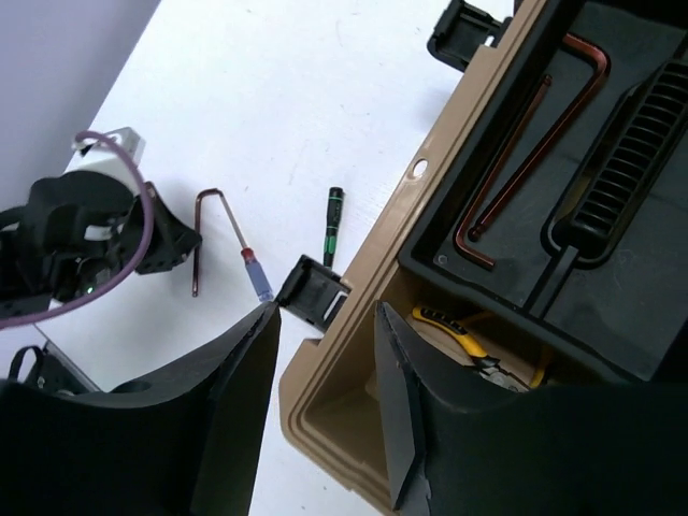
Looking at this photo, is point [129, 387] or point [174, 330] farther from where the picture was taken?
point [174, 330]
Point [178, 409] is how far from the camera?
6.1 cm
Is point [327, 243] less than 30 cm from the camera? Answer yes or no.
no
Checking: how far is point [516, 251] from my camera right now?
32.5 cm
